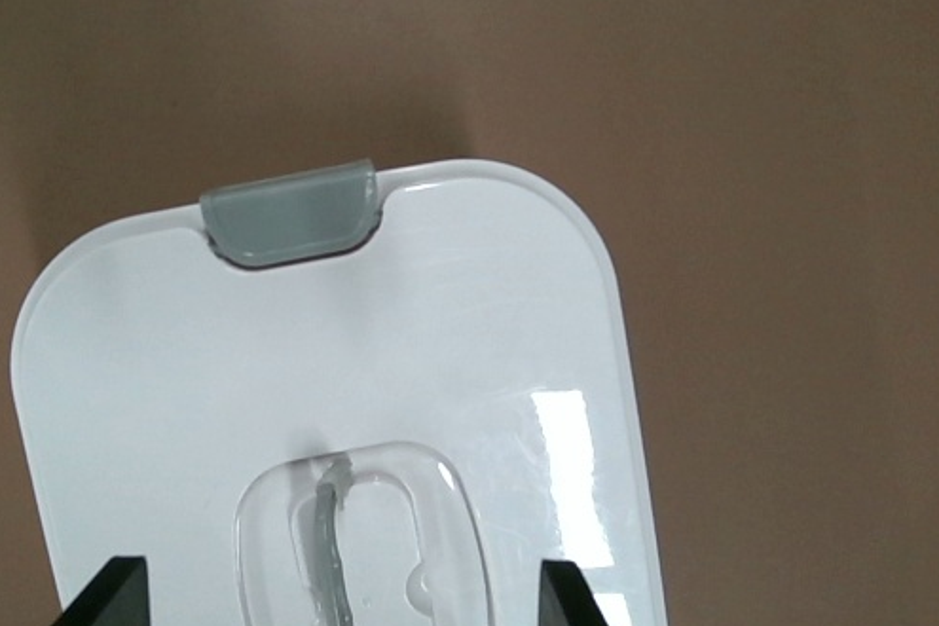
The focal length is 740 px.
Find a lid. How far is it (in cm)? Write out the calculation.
Pixel: (342, 437)
Edge pixels: (46, 530), (638, 434)
Apparent size = sqrt((638 - 46)**2 + (530 - 434)**2) = 600 px
Actual size ~ 23.4 cm
Distance = focal length * actual size / apparent size = 740 * 23.4 / 600 = 28.9 cm
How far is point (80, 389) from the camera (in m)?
0.275
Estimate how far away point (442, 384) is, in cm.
28.3
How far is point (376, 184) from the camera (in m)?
0.273
